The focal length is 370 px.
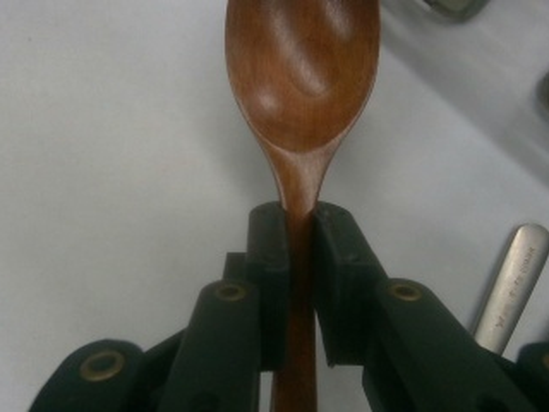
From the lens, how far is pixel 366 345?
72mm

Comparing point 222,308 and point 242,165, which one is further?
point 242,165

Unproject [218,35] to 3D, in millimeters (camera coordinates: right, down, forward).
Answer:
(-22, -68, 147)

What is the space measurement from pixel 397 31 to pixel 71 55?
0.130m

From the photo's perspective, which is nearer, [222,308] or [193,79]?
[222,308]

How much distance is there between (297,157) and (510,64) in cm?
11.0

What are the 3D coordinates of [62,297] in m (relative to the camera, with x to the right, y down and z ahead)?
(-0.079, 0.034, 0.136)

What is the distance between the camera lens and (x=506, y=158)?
0.138 metres

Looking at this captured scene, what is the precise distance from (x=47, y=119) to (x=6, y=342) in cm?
8.7

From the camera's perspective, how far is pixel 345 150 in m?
0.140

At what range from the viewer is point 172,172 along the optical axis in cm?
14.1

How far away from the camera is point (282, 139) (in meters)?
0.084

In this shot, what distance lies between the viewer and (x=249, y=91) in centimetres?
8.3

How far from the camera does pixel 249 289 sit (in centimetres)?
6.8

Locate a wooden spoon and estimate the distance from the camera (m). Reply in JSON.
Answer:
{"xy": [304, 81], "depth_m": 0.083}

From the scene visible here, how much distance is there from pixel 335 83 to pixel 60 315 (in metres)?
0.126

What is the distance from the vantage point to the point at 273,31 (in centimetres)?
8.1

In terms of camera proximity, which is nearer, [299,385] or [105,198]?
[299,385]
